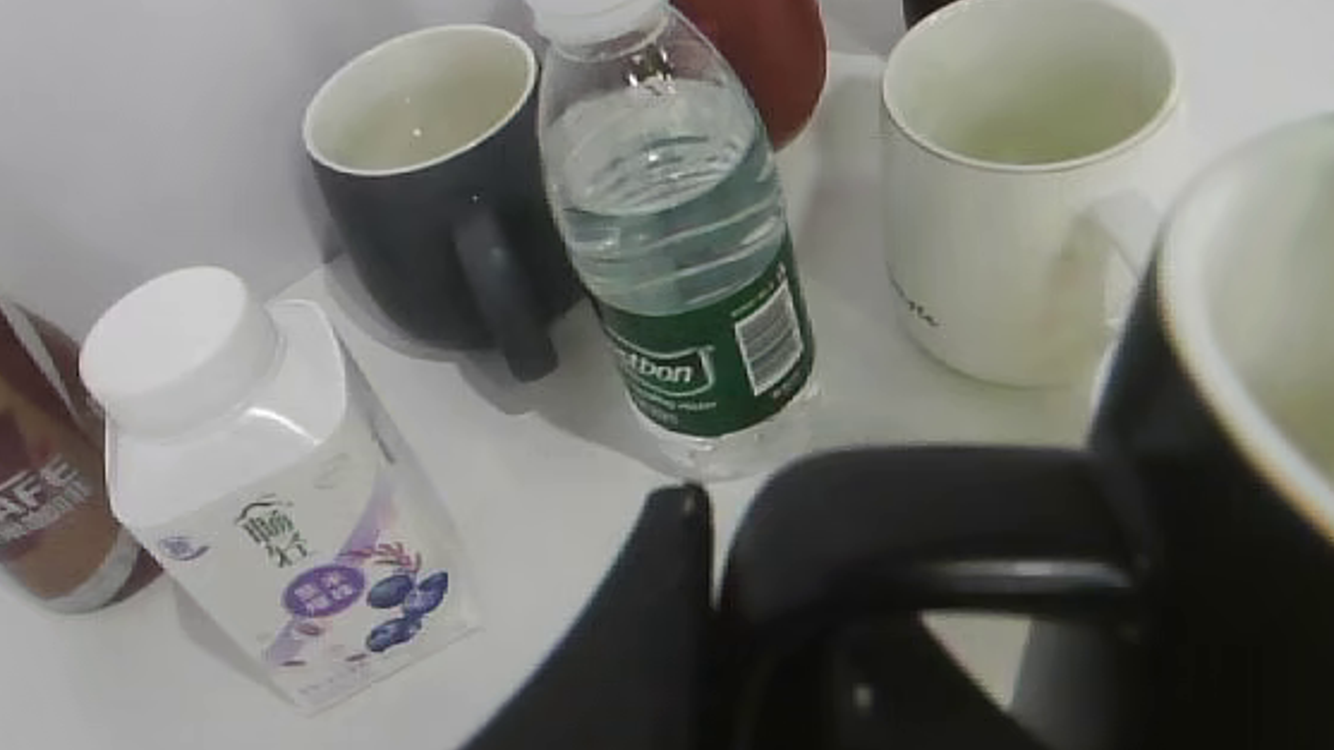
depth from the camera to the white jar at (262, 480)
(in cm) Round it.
Roughly 27 centimeters
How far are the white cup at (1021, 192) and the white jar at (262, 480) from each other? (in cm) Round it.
Roughly 20 centimeters
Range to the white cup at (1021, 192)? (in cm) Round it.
Roughly 30 centimeters
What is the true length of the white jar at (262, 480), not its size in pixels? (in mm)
Roughly 122 millimeters
